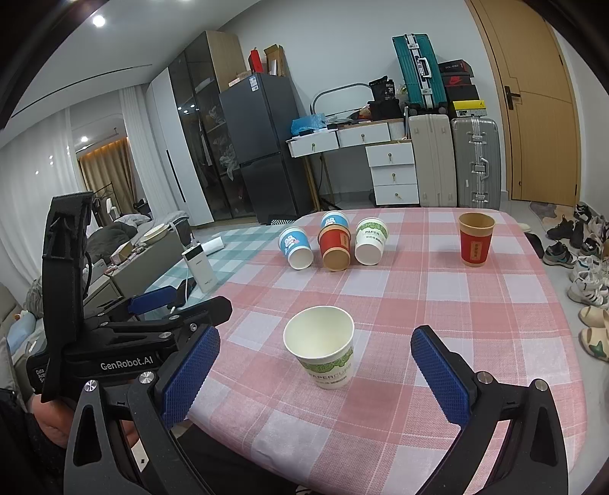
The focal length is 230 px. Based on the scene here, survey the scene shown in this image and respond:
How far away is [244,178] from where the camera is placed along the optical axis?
7.055 ft

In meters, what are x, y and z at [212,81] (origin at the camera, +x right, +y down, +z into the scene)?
(-1.094, -1.944, 1.745)

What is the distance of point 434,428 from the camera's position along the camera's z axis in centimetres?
17.4

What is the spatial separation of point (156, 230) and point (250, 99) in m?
1.438

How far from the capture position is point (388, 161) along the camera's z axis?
5.125ft

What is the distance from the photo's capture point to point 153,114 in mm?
2129

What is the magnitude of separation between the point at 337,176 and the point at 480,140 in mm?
1464

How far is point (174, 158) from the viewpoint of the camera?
244.3 cm

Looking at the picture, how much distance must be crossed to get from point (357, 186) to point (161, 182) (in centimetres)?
261.4

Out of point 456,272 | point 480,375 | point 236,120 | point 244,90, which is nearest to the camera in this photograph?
point 480,375

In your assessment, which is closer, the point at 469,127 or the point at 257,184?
the point at 469,127

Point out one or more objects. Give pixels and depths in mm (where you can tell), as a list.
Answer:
- red cup [475, 237]: 335 mm
- green band [327, 366]

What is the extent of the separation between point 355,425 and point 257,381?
0.486ft

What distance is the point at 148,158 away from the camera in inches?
91.92

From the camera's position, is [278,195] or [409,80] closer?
[409,80]

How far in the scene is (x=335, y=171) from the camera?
226.3 cm

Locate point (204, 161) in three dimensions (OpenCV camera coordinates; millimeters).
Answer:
(-1308, -1218, 2364)

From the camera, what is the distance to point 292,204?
6.948 feet
